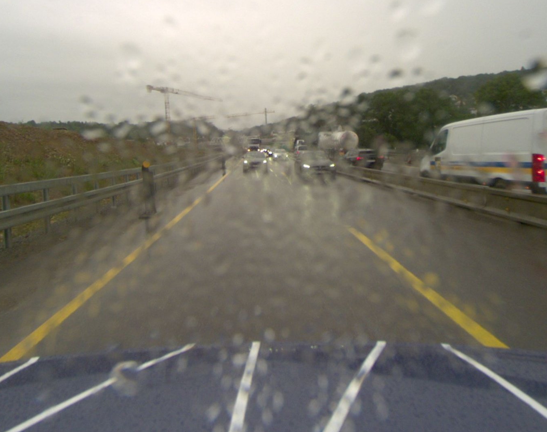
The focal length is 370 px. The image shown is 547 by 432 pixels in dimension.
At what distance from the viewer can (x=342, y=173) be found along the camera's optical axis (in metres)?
21.9

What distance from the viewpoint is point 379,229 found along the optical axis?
7.88 metres

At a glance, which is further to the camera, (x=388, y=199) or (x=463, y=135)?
(x=388, y=199)

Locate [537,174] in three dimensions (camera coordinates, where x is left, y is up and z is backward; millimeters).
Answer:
(-5246, 852, -7583)

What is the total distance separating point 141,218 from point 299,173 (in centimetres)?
1260

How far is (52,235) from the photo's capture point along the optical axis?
8.51 m

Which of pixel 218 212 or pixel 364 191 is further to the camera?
pixel 364 191

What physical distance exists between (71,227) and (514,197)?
34.4 ft

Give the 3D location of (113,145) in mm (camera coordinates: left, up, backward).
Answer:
(14723, 6396, -32692)

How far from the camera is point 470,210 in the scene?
9199 mm

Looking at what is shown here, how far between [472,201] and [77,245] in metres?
8.80

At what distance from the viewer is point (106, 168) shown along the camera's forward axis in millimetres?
24093

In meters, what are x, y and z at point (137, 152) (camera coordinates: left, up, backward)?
(13.84, 6.40, -36.43)

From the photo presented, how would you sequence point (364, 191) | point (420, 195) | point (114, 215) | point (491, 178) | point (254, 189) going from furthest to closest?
point (254, 189)
point (364, 191)
point (420, 195)
point (114, 215)
point (491, 178)

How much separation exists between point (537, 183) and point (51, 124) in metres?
27.7

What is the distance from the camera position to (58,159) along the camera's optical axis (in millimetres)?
19453

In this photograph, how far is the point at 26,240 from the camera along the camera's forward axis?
8.43 meters

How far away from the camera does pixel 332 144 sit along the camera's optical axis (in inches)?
1754

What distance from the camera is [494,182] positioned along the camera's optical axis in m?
8.98

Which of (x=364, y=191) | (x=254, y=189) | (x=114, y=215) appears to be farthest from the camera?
(x=254, y=189)

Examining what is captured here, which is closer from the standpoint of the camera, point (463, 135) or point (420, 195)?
point (463, 135)

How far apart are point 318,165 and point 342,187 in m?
4.75

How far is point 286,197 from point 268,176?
9.31m
